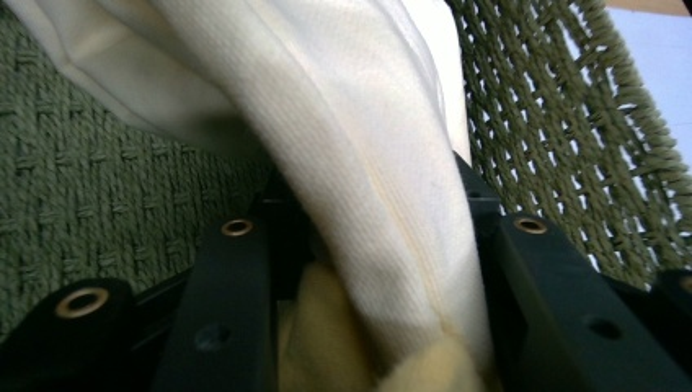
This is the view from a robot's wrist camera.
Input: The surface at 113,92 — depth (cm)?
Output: 8.7 centimetres
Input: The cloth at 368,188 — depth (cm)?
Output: 6.5 centimetres
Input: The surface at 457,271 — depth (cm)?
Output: 7.2 centimetres
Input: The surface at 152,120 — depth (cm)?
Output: 9.1 centimetres
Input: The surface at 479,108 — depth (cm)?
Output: 20.0 centimetres
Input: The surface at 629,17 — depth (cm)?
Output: 40.7 centimetres
